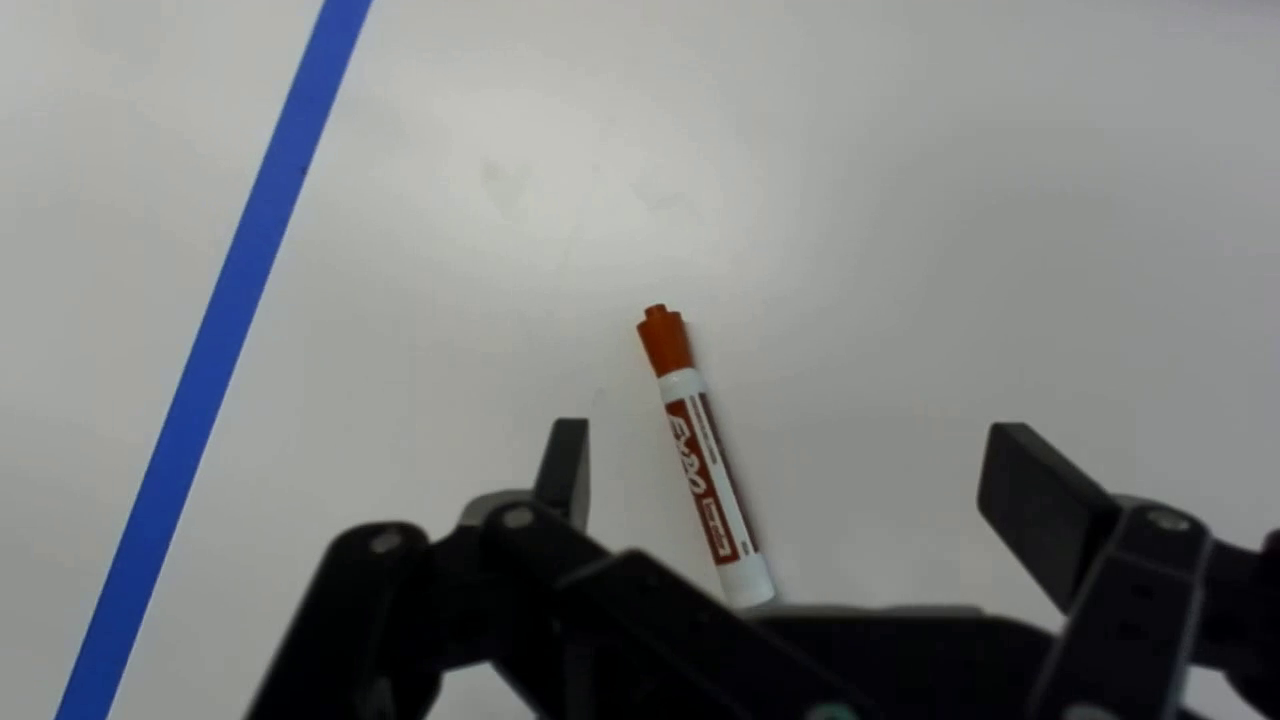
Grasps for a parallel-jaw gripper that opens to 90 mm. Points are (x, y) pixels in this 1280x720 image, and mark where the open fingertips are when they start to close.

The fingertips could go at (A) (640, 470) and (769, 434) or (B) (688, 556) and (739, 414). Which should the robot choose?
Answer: A

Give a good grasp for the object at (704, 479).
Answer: [[655, 465], [750, 434]]

